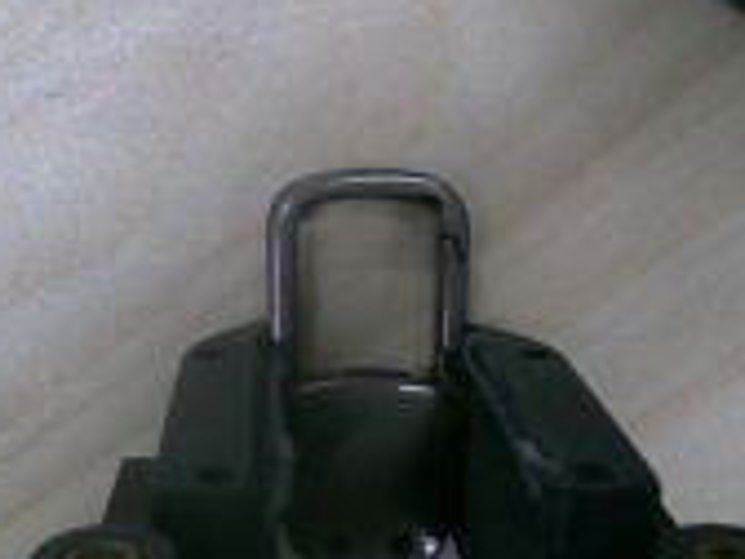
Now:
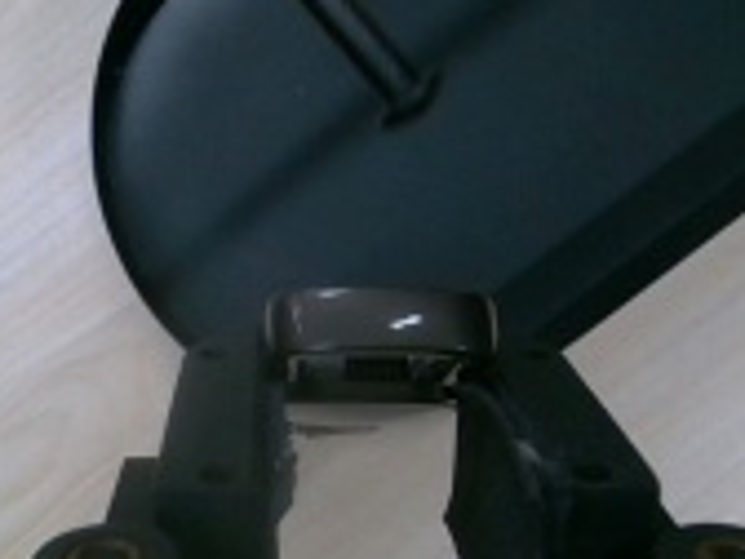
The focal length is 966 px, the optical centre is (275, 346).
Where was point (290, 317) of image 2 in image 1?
moved
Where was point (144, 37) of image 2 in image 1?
out of view
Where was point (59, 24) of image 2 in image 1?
out of view
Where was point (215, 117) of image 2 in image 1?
out of view
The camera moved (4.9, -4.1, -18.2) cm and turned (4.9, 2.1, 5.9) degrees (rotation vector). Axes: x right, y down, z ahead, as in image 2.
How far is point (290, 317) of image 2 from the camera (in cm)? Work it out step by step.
In image 1: it moved, so can't triangulate
Depth ≈ 10.3 cm
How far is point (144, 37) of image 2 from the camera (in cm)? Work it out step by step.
In image 1: out of view, so can't triangulate
Depth ≈ 27.2 cm
